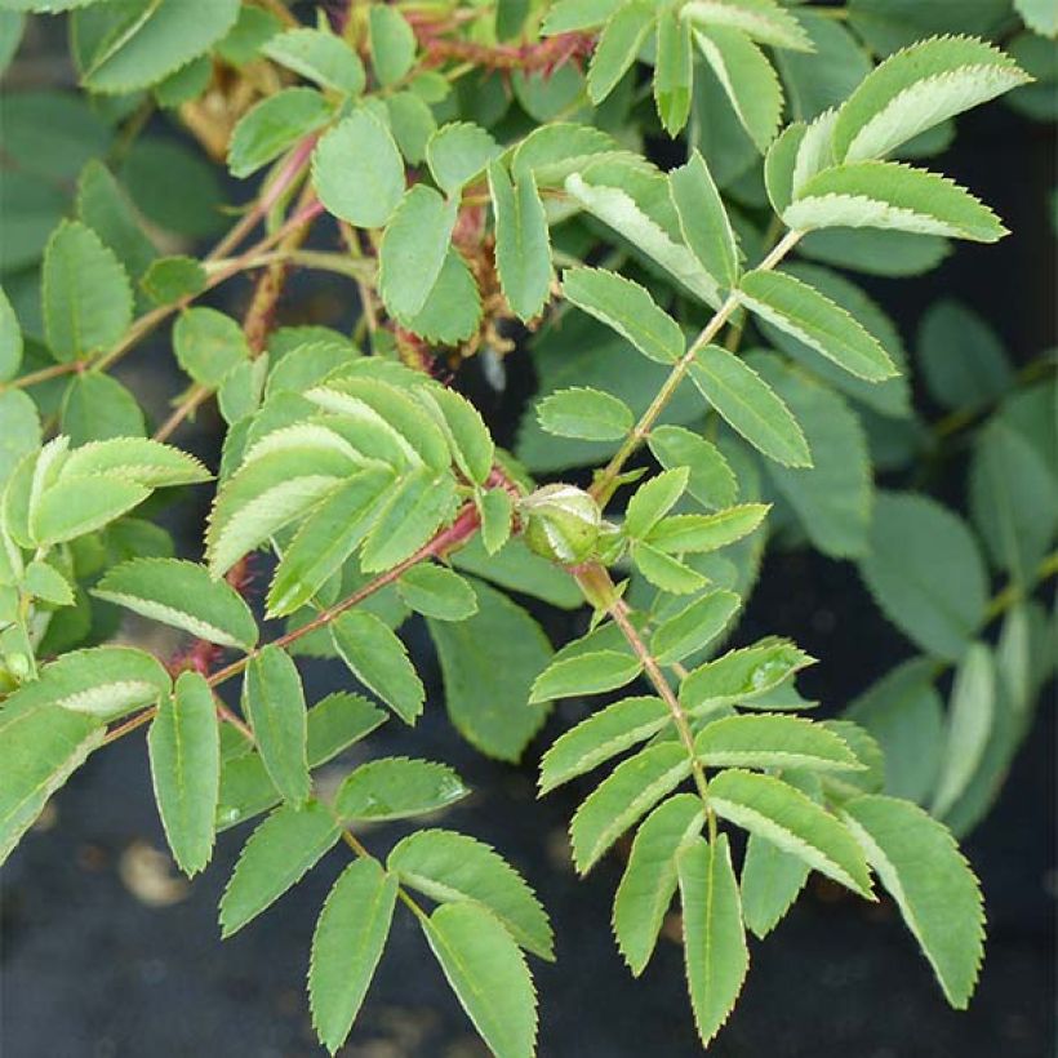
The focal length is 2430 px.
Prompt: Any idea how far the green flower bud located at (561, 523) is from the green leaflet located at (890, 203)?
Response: 5.0 cm

